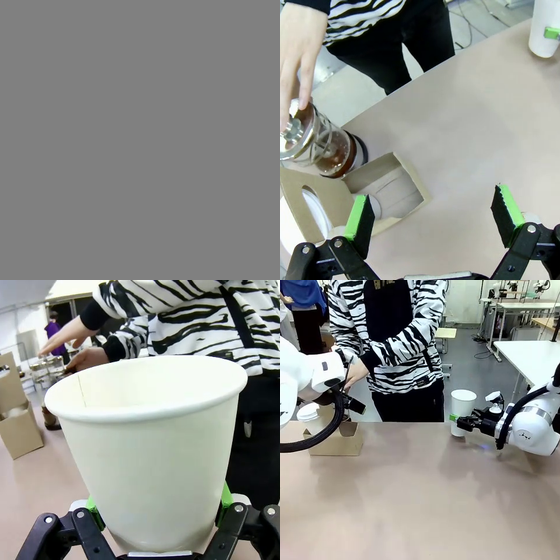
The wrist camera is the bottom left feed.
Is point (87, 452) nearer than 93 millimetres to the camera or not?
yep
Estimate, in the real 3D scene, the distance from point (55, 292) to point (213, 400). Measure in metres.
6.570 metres
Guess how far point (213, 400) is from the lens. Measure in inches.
2.4 inches
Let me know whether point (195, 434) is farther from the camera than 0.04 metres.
yep
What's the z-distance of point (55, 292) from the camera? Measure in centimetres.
495.5 centimetres
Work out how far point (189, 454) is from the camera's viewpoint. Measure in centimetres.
6.7 centimetres
